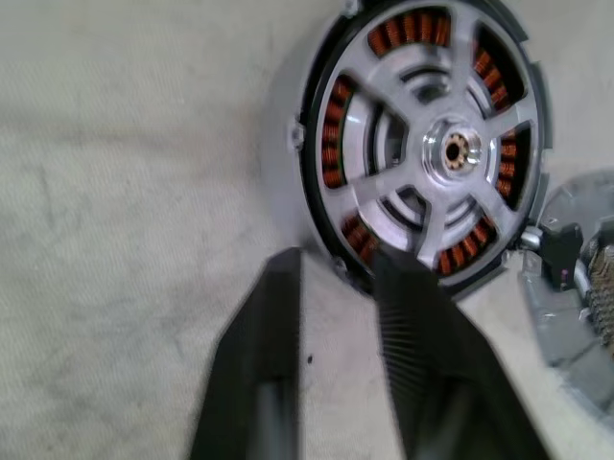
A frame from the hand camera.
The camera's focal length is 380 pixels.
I need the actual distance from the spot at (142, 287) to the spot at (280, 287), not the on-screen one.
Answer:
4.7 cm
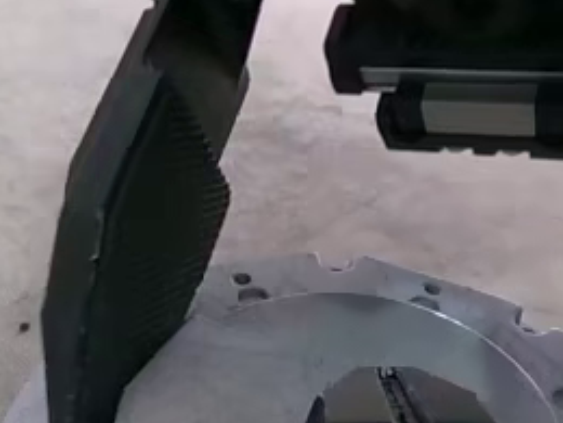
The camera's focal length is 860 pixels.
I need the actual distance from the spot at (425, 417) to the spot at (544, 98), not the on-screen one.
Answer:
6.5 cm
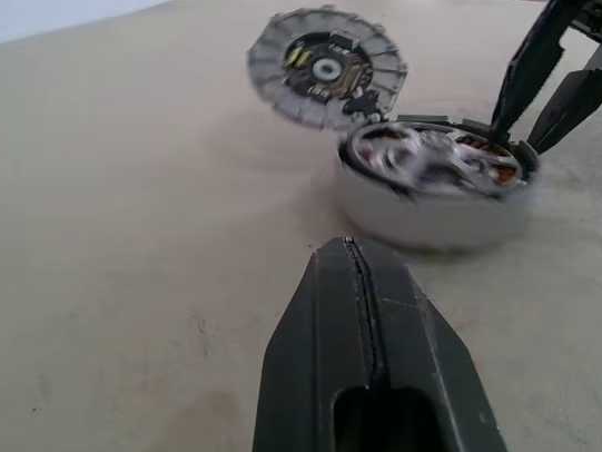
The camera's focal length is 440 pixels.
I need the actual distance from the spot at (392, 255) to the spot at (89, 396), not the on-screen one.
Answer:
11.3 cm
